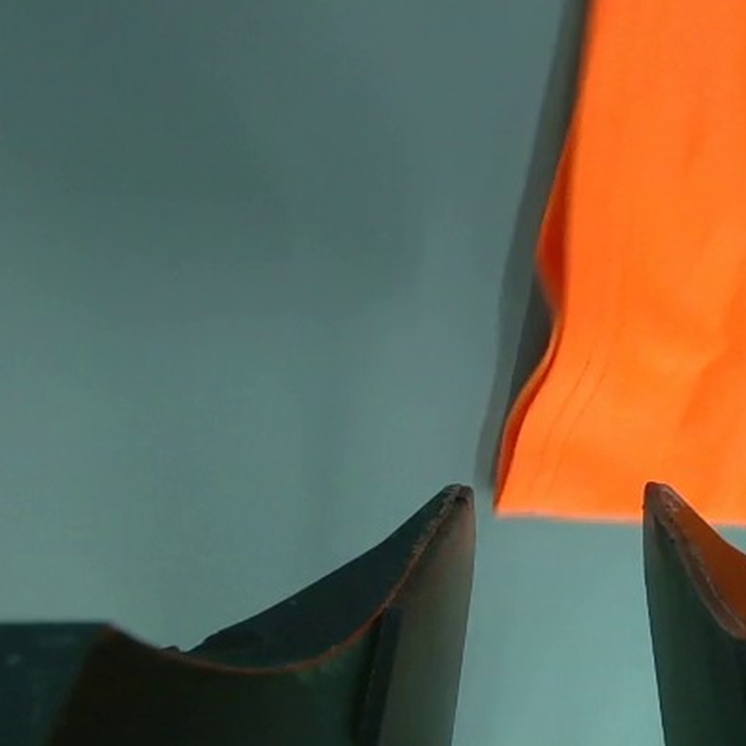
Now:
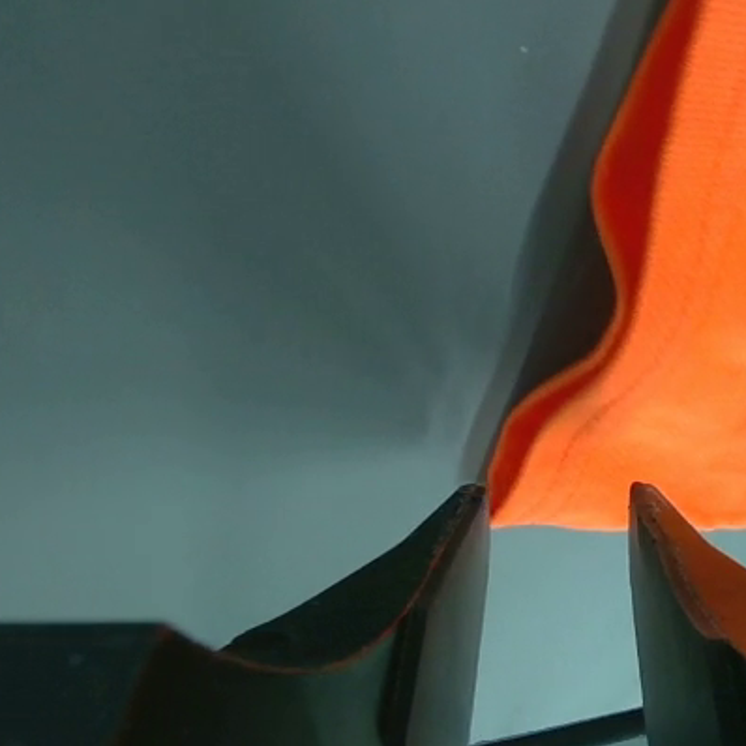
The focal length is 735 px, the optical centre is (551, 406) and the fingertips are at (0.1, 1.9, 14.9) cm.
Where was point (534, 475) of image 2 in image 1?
[523, 465]
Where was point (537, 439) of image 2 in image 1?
[521, 433]
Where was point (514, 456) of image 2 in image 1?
[509, 451]
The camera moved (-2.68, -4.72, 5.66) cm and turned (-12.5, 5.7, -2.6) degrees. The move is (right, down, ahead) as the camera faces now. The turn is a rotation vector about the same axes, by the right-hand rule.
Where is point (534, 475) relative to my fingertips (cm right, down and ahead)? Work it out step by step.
Same point in image 1: (523, 465)
Lens distortion: small
Without the rotation = (523, 465) rotated by (12.5, -5.7, 2.6) degrees = (450, 301)
Parallax in y = 301 - 475 = -174 px
Pixels from centre = 301 - 406 = -105 px
Depth = (focal length * move down - pixels from centre * move ahead) / parallax = (735 * (-4.72) - (-105) * 5.66) / (-174) = (-3469.2 - (-594.3)) / (-174) = -2874.9 / (-174) = 16.5 cm
Right of the camera = (x - centre x) * depth / focal length = (534 - 551) * 16.5 / 735 = -0.4 cm
Down from the camera = (y - centre y) * depth / focal length = (475 - 406) * 16.5 / 735 = 1.5 cm
Offset = (right, down, depth) - fingertips = (-0.4, 1.5, 16.5) - (0.1, 1.9, 14.9) = (-0.5, -0.4, 1.6) cm
If I closed now, would that point be between the fingertips? maybe
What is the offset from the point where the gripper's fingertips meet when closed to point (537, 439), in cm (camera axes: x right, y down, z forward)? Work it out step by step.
Same point in image 1: (521, 433)
Lens distortion: small
Without the rotation = (521, 433) rotated by (12.5, -5.7, 2.6) degrees = (448, 267)
Parallax in y = 267 - 439 = -172 px
Pixels from centre = 267 - 406 = -139 px
Depth = (focal length * move down - pixels from centre * move ahead) / parallax = (735 * (-4.72) - (-139) * 5.66) / (-172) = (-3469.2 - (-786.74)) / (-172) = -2682.46 / (-172) = 15.6 cm
Right of the camera = (x - centre x) * depth / focal length = (537 - 551) * 15.6 / 735 = -0.3 cm
Down from the camera = (y - centre y) * depth / focal length = (439 - 406) * 15.6 / 735 = 0.7 cm
Offset = (right, down, depth) - fingertips = (-0.3, 0.7, 15.6) - (0.1, 1.9, 14.9) = (-0.4, -1.2, 0.7) cm
If I closed now, would that point be between the fingertips? maybe
